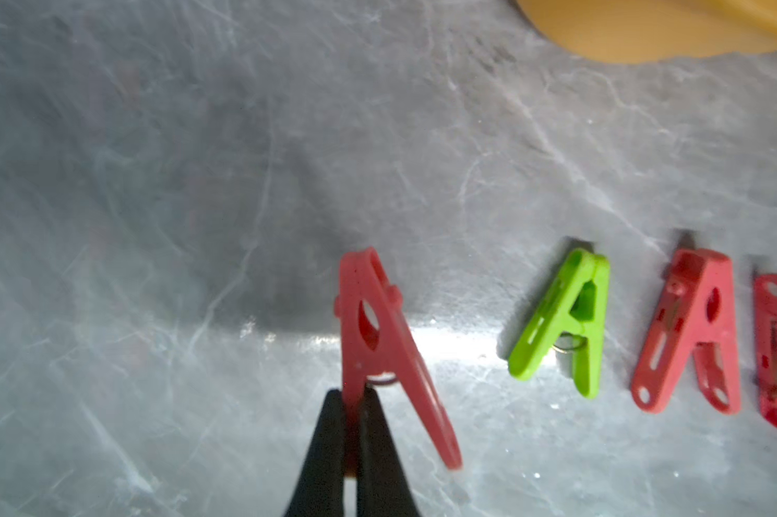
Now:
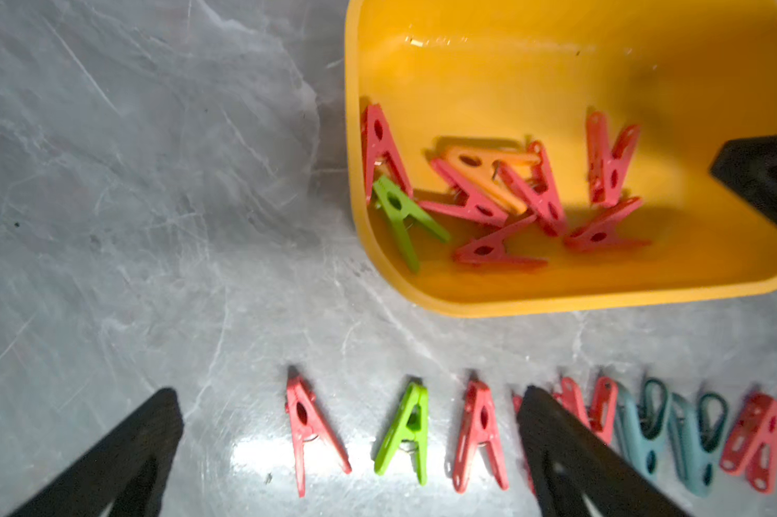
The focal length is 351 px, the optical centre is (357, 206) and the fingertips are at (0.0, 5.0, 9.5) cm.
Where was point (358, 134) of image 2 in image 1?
out of view
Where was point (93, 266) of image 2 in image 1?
[67, 68]
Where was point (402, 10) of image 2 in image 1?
out of view
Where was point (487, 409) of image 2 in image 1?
[721, 292]
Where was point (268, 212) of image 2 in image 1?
out of view
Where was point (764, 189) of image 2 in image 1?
out of view
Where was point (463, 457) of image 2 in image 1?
[661, 362]
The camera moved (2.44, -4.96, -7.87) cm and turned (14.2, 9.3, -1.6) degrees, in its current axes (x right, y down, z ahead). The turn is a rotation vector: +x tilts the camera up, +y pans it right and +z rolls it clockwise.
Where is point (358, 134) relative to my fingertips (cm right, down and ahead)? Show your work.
Same point in image 1: out of view, so can't triangulate
Estimated depth ≈ 14.9 cm
Right of the camera ≈ 0.0 cm
Down from the camera ≈ -2.9 cm
Offset = (right, down, depth) - fingertips = (0.0, -2.9, 14.9) - (0.0, 5.0, 9.5) = (0.0, -7.9, 5.4) cm
Would closing now pinch that exact spot? no
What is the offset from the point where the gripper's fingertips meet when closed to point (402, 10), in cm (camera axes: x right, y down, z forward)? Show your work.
Same point in image 1: out of view, so can't triangulate
Estimated depth ≈ 19.7 cm
Right of the camera ≈ 2.5 cm
Down from the camera ≈ -10.4 cm
Offset = (right, down, depth) - fingertips = (2.5, -10.4, 19.7) - (0.0, 5.0, 9.5) = (2.5, -15.4, 10.2) cm
Would closing now pinch that exact spot? no
